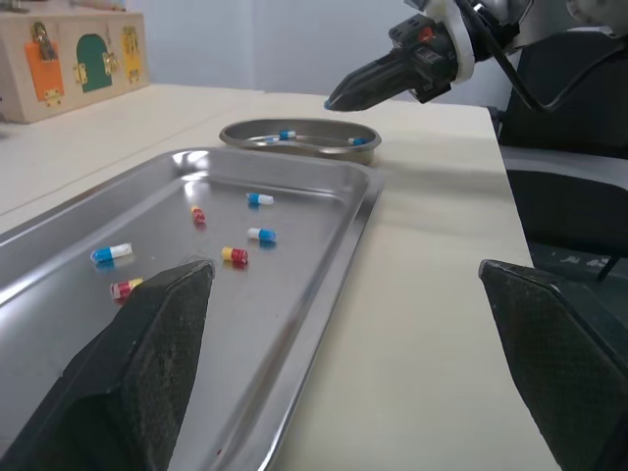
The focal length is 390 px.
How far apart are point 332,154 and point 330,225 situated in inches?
4.43

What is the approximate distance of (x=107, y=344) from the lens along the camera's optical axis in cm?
6.1

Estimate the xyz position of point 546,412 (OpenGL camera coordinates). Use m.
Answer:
(0.045, -0.035, -0.075)

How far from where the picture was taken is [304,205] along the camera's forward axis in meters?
0.321

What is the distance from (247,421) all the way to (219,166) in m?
0.271

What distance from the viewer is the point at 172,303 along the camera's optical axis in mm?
74

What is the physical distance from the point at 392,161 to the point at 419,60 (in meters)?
0.124

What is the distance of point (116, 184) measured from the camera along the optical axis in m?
0.295

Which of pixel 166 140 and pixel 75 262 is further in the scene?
pixel 166 140

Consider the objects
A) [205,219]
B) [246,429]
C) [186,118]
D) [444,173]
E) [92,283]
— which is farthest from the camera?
[186,118]

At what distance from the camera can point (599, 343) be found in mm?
63

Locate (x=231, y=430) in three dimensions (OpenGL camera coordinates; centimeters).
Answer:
(-3.3, -7.5, -14.5)

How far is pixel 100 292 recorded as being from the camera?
21.6cm

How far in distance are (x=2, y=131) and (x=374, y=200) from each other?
1.633 ft

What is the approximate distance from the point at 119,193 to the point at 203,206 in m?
0.064

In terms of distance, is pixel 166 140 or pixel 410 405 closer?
pixel 410 405

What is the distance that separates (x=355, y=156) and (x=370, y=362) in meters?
0.254

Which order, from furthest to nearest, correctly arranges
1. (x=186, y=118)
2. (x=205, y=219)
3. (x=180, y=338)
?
(x=186, y=118)
(x=205, y=219)
(x=180, y=338)

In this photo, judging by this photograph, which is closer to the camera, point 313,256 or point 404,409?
point 404,409

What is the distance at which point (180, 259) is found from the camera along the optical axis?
24.8 centimetres

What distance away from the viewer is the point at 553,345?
0.241 feet

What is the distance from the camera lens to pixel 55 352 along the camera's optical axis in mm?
176

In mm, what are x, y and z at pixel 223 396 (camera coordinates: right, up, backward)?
(-39, -67, -158)
